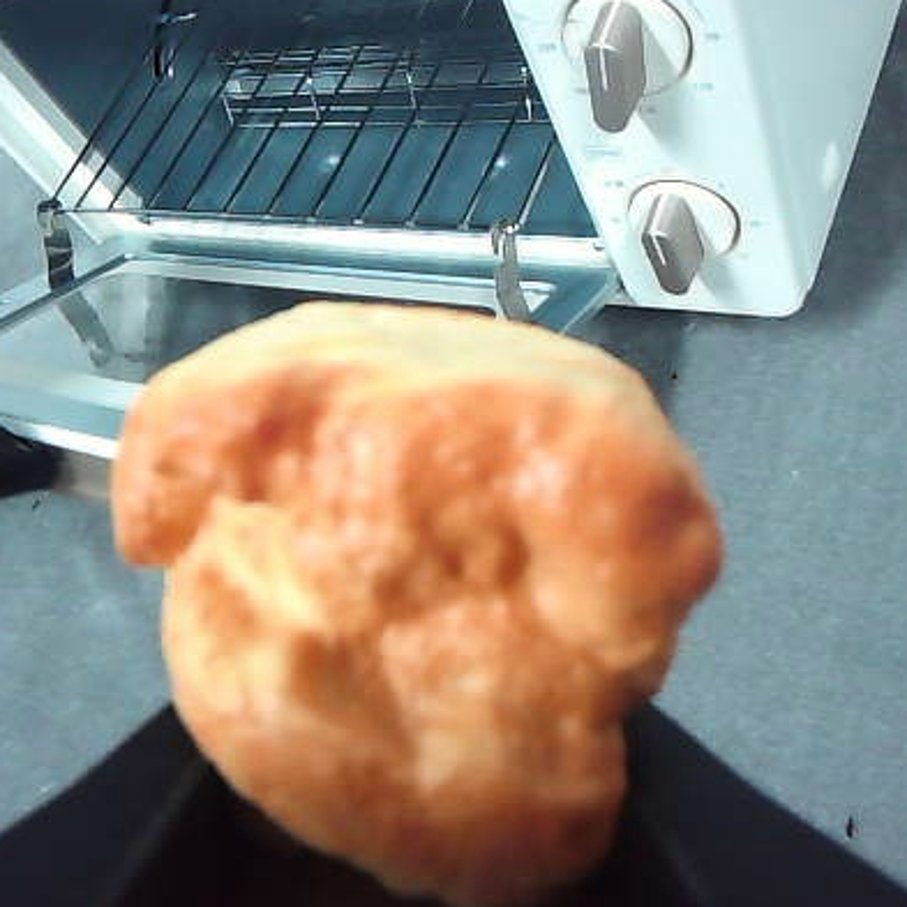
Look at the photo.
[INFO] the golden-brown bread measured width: 4.6 centimeters
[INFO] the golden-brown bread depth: 7.5 centimeters
